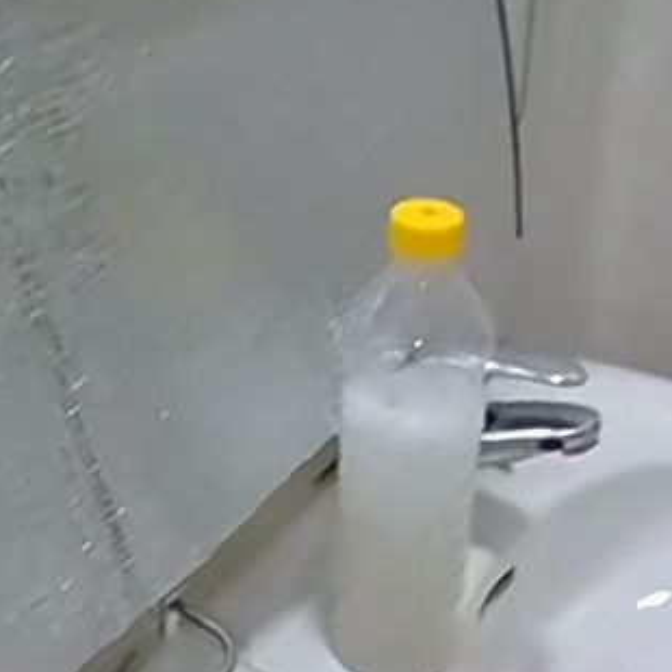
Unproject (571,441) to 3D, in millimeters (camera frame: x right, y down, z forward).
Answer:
(137, 61, 697)

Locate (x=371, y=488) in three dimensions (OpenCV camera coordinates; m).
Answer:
(0.018, 0.078, 0.616)

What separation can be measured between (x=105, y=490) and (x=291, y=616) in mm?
229

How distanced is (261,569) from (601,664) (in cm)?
26.9

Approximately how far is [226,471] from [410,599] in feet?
0.46

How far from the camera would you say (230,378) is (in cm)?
57.7

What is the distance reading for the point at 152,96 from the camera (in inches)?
20.34

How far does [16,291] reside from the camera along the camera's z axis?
1.486 feet

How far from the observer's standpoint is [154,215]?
1.731 ft

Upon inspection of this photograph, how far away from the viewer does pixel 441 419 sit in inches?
23.74

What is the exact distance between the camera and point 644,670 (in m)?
0.81

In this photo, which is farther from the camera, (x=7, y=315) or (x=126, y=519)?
(x=126, y=519)

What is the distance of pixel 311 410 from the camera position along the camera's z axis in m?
0.62

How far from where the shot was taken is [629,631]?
0.81 m

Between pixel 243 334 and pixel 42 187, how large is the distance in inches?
5.98

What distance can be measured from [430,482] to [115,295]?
20.1 cm

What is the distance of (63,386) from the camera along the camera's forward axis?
475 millimetres

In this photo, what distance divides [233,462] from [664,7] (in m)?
0.74

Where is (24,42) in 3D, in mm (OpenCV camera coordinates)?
(-108, -102, 441)

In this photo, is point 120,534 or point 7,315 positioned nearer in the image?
point 7,315
